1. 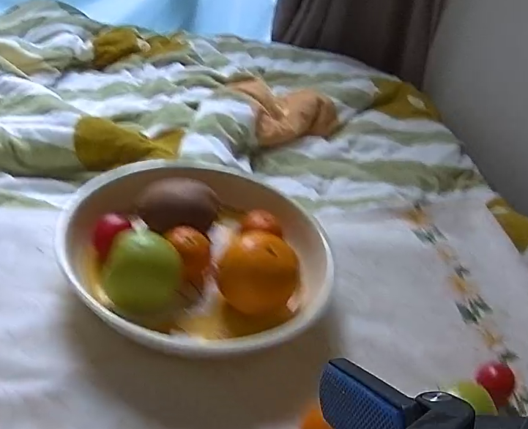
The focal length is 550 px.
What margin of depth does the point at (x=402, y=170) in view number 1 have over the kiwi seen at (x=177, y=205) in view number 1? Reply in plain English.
I'd say 55.1 cm.
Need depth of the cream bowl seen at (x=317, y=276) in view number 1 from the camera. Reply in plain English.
The depth is 38.6 cm.
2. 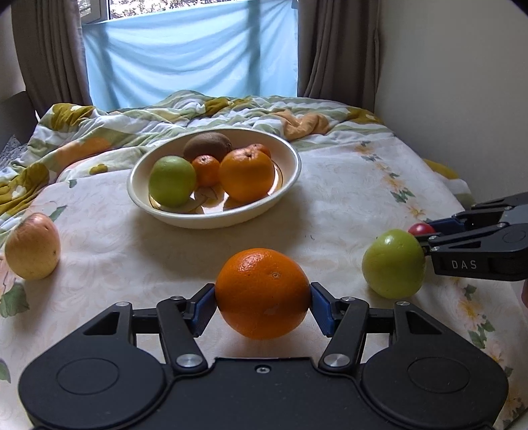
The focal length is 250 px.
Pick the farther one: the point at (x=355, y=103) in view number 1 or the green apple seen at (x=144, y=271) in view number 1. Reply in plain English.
My answer is the point at (x=355, y=103) in view number 1.
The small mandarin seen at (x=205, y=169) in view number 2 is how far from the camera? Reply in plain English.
25.9 cm, roughly.
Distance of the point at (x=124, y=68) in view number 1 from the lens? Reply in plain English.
Close to 109.2 cm.
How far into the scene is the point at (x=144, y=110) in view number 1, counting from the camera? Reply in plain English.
Its depth is about 94.5 cm.
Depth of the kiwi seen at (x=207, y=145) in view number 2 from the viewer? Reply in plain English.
28.2 cm from the camera.
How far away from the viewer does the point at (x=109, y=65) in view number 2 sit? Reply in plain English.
I'd estimate 109.6 cm.
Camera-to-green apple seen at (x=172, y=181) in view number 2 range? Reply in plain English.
It's 22.6 cm away.
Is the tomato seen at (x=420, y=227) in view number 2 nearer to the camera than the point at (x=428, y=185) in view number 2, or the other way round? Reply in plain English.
That would be the tomato seen at (x=420, y=227) in view number 2.
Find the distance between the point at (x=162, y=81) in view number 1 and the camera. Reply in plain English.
Maybe 104.2 cm.
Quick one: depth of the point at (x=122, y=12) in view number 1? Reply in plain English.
It's about 145.3 cm away.
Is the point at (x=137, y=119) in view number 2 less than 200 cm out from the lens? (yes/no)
Yes
